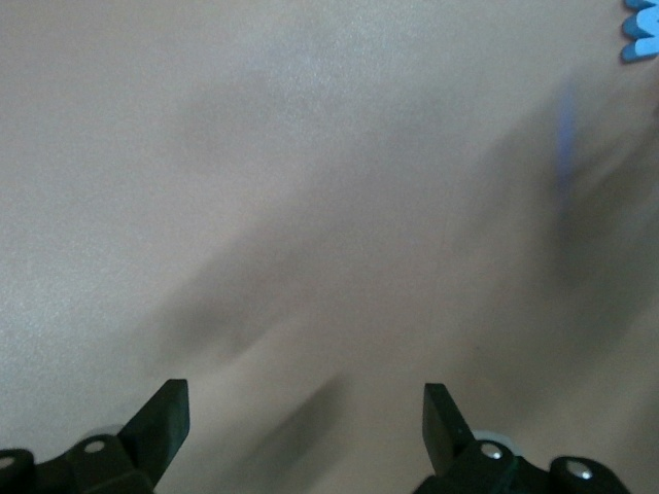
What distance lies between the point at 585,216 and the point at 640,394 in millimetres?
131

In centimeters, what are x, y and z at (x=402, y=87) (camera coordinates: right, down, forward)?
(3.4, -8.0, 19.5)

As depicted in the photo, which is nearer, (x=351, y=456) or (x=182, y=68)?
(x=182, y=68)

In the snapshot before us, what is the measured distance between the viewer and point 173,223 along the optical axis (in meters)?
0.172

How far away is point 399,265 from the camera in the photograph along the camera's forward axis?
0.204 m

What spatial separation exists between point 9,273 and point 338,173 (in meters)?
0.142

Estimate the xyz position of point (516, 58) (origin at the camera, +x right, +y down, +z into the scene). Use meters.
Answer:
(0.098, -0.103, 0.212)

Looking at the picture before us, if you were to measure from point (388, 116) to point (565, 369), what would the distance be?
0.613 ft

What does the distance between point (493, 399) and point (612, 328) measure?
9.4cm

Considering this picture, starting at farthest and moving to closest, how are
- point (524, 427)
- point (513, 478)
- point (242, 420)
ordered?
point (524, 427) → point (242, 420) → point (513, 478)

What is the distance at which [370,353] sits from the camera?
20.5 centimetres

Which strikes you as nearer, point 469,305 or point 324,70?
point 324,70

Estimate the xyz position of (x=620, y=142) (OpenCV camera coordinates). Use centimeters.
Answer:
(17.3, -6.6, 23.8)

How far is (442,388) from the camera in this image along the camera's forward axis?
5.65 inches

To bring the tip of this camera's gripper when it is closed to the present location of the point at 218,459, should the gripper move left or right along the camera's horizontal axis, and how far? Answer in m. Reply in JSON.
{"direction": "left", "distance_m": 0.044}

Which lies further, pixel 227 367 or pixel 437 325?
pixel 437 325

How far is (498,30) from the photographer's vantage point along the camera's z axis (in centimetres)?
20.7

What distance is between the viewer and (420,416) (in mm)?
217

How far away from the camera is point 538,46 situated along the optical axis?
0.705 ft

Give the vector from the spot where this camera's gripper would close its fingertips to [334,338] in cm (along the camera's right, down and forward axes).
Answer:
(1.1, -1.9, 3.4)

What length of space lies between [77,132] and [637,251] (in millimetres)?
313

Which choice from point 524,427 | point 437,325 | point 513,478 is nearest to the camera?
point 513,478

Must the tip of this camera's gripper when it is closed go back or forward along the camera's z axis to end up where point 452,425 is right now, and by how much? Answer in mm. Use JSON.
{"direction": "back", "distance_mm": 45}

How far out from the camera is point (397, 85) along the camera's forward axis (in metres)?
0.194

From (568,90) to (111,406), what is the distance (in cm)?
28.4

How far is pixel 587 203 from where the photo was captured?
0.235 m

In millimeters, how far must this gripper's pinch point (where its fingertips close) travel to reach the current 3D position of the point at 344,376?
41
